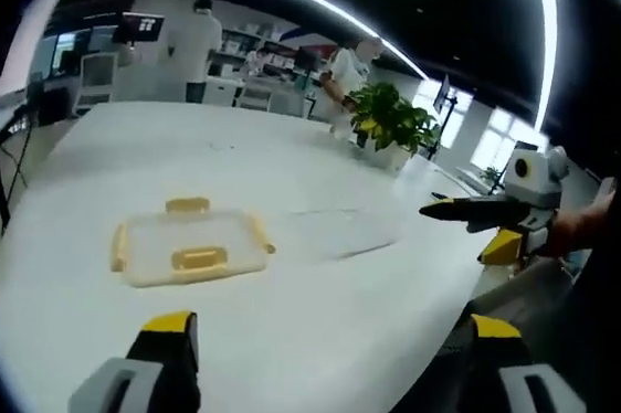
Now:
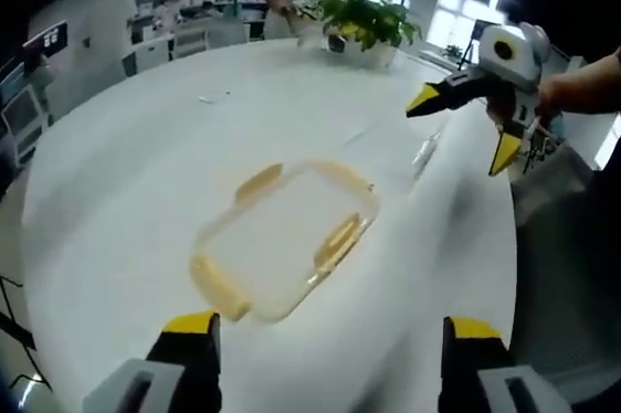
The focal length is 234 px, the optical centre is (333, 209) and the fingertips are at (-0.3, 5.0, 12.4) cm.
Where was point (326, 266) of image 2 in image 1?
[182, 273]
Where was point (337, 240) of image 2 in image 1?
[194, 256]
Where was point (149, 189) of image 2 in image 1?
[131, 179]
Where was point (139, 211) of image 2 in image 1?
[116, 187]
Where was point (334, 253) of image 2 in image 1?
[192, 267]
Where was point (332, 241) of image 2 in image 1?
[188, 254]
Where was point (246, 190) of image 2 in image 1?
[175, 206]
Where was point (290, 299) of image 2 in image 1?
[149, 279]
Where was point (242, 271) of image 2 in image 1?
[138, 248]
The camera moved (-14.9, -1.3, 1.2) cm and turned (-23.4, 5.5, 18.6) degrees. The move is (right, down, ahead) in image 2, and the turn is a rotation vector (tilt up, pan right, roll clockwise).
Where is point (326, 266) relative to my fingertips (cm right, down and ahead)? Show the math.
In image 1: (182, 273)
Lens distortion: too large to triangulate
Depth by eye: about 18.5 cm
Right of the camera = (x - centre x) * depth / focal length = (326 - 333) * 18.5 / 234 = -0.6 cm
Down from the camera = (y - centre y) * depth / focal length = (266 - 209) * 18.5 / 234 = 4.5 cm
From the fingertips = (right, down, depth) - fingertips = (-0.6, 4.5, 18.5) - (-0.3, 5.0, 12.4) = (-0.3, -0.5, 6.1) cm
Would closing now pinch that exact spot? no
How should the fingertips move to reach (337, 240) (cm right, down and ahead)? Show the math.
In image 1: (194, 256)
Lens distortion: too large to triangulate
Depth by eye: about 18.0 cm
Right of the camera = (x - centre x) * depth / focal length = (337 - 333) * 18.0 / 234 = 0.3 cm
Down from the camera = (y - centre y) * depth / focal length = (240 - 209) * 18.0 / 234 = 2.4 cm
From the fingertips = (right, down, depth) - fingertips = (0.3, 2.4, 18.0) - (-0.3, 5.0, 12.4) = (0.6, -2.6, 5.6) cm
Would closing now pinch that exact spot? no
